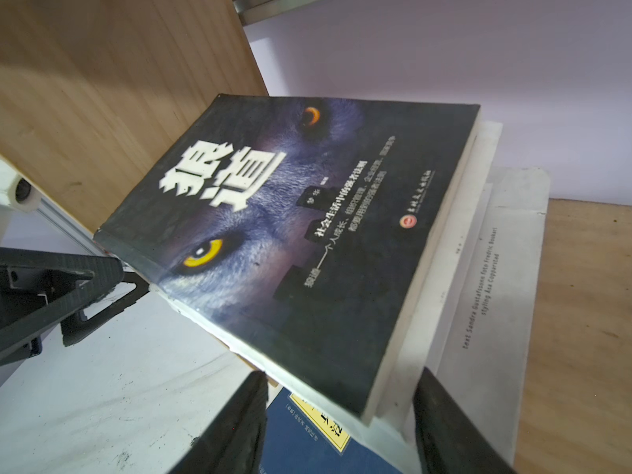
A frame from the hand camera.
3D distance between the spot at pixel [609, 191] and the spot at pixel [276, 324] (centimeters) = 41.0
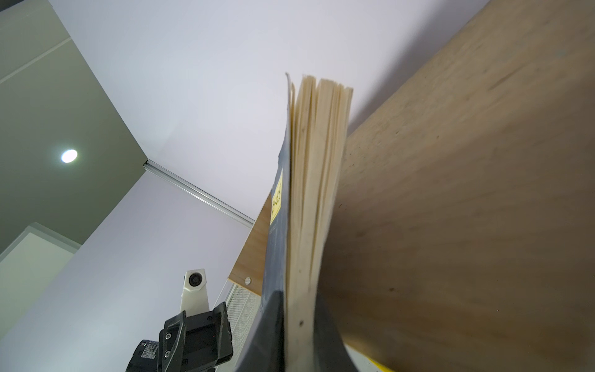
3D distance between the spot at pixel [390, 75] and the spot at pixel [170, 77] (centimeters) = 35.7
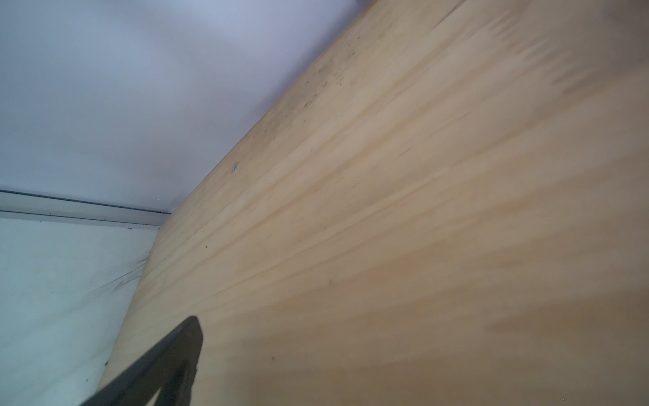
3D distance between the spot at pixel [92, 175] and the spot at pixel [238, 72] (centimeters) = 21.3
